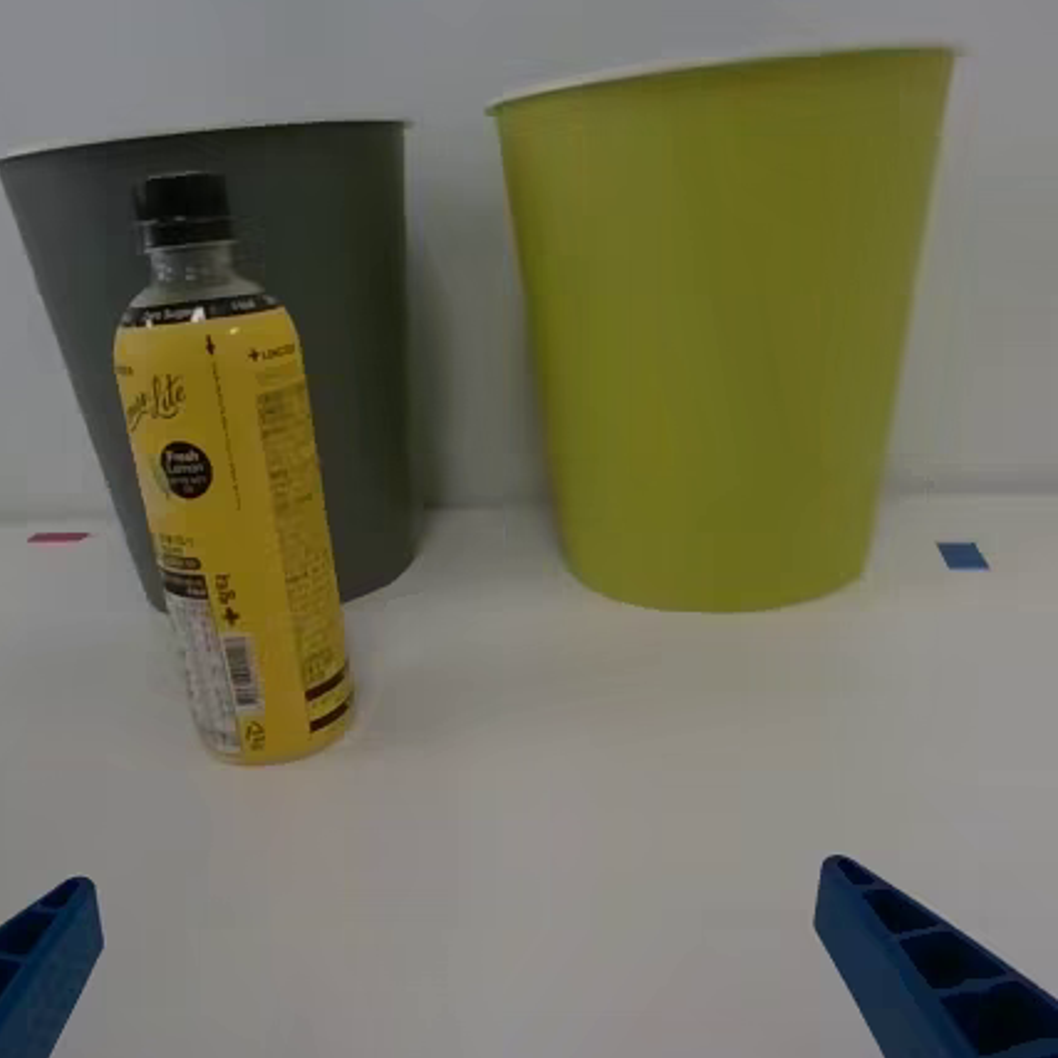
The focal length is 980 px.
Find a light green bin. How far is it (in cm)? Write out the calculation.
Position in the image: (724, 315)
Opposite edges: (720, 62), (770, 607)
Size in pixels = sqrt((770 - 720)^2 + (607 - 62)^2) = 547 px
Actual size ≈ 22.8 cm
Distance from the camera = focal length * actual size / size in pixels = 980 * 22.8 / 547 = 40.8 cm
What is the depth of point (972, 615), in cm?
42.9
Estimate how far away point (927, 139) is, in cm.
38.5
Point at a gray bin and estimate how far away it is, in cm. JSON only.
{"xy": [358, 353], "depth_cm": 46.8}
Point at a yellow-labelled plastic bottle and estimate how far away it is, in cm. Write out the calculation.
Position in the image: (234, 526)
Opposite edges: (179, 177), (272, 762)
Size in pixels = sqrt((272 - 179)^2 + (762 - 177)^2) = 592 px
Actual size ≈ 20.3 cm
Distance from the camera = focal length * actual size / size in pixels = 980 * 20.3 / 592 = 33.6 cm
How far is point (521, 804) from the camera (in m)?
0.330
